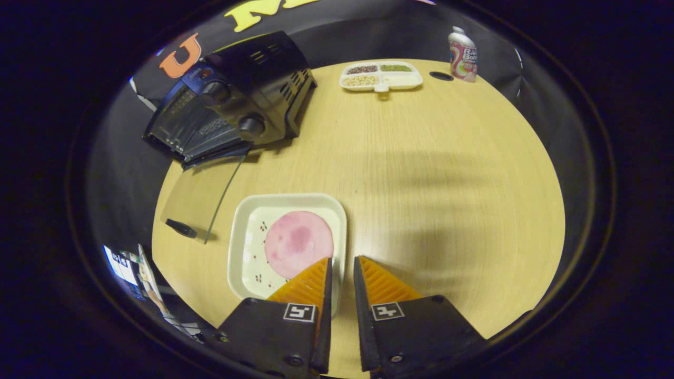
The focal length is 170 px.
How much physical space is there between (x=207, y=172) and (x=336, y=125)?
0.981 ft

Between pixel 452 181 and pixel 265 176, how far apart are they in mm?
236

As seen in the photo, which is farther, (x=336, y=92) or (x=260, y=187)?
(x=336, y=92)

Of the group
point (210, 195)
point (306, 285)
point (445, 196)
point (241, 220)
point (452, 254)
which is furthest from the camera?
point (210, 195)

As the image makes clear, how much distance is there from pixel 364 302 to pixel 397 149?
0.567ft

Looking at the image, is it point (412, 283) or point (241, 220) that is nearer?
point (412, 283)

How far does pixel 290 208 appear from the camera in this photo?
0.185m

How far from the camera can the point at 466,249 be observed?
115mm

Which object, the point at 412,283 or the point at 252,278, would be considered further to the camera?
the point at 252,278

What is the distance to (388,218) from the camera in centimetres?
15.2

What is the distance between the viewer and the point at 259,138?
0.202m

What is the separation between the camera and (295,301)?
0.076 meters

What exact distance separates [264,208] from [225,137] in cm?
17.9

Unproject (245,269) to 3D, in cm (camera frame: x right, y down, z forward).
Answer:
(-11.8, 10.9, 16.7)

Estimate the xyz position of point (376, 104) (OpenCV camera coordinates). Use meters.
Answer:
(0.059, -0.155, 0.221)

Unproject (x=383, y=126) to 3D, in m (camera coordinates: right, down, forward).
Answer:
(0.059, -0.100, 0.200)

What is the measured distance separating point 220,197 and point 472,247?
0.353 metres

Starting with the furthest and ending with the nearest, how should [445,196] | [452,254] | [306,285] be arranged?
[445,196] → [452,254] → [306,285]

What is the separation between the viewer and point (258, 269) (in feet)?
0.534

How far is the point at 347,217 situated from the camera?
0.164 meters

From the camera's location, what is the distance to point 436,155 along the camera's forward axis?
0.534 ft

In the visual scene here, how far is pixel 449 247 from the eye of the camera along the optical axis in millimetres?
122

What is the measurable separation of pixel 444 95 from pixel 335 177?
25.3 cm
